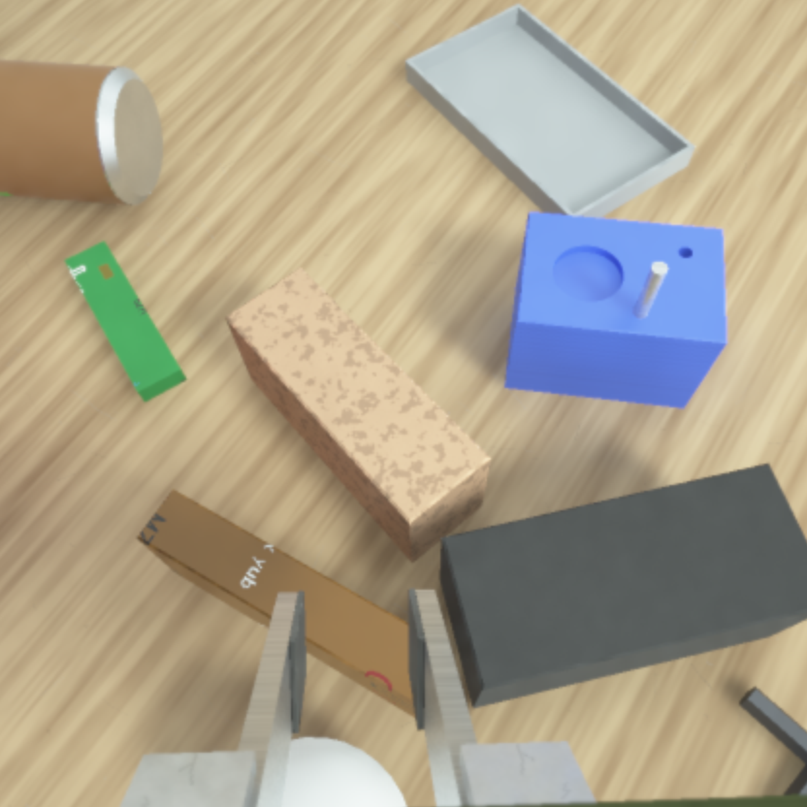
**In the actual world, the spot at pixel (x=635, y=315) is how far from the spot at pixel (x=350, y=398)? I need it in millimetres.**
96 millimeters

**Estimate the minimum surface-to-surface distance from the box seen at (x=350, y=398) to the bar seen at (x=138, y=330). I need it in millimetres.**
25 millimeters

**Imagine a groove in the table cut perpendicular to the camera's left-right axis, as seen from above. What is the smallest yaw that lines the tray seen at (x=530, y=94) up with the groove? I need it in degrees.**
31°

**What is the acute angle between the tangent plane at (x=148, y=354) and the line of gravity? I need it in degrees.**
90°

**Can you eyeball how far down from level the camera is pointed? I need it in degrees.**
61°

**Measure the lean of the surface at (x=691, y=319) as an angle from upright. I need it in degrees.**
90°

